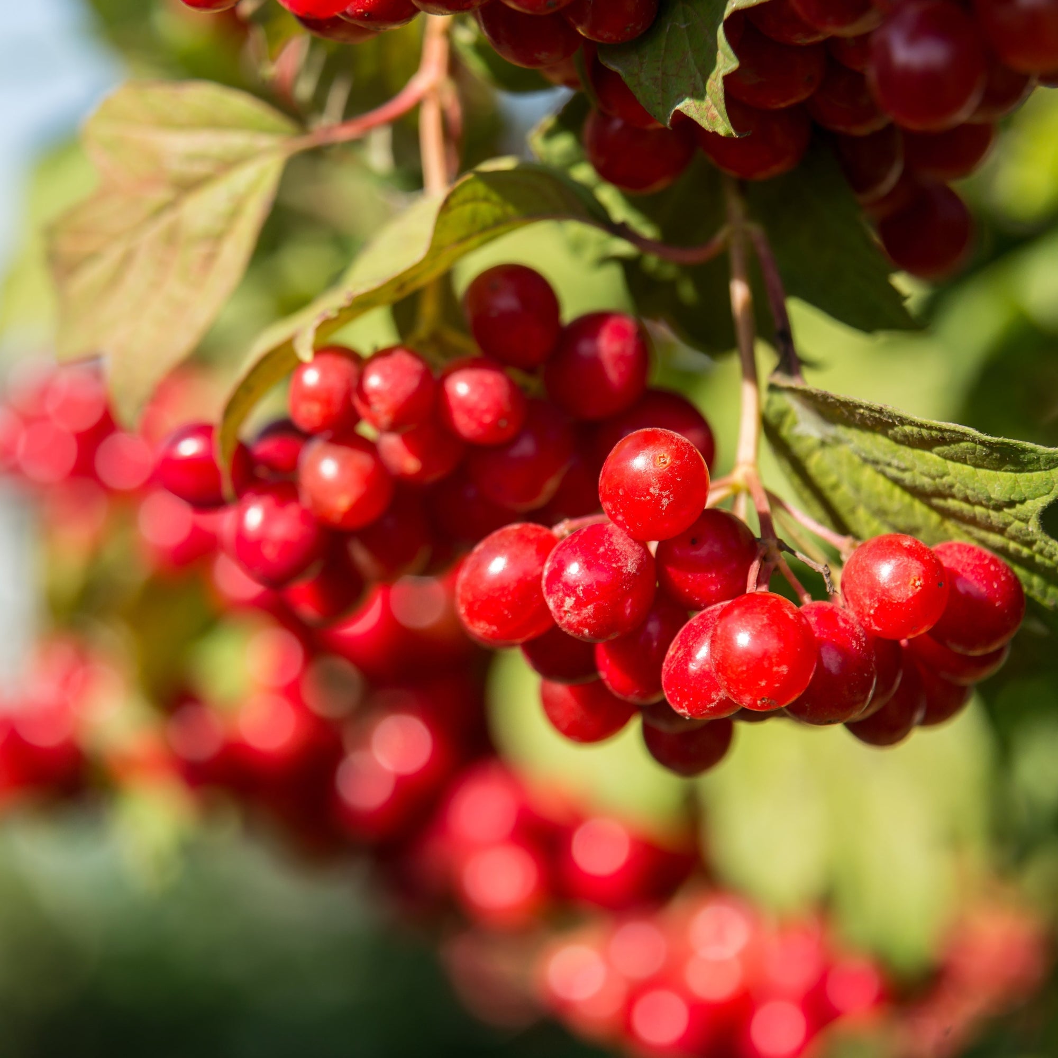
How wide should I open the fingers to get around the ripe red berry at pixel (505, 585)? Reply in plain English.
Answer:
The ripe red berry at pixel (505, 585) is roughly 0.7 cm across.
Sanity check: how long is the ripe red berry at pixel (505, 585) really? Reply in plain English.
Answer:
The longest side of the ripe red berry at pixel (505, 585) is approximately 1.0 cm.
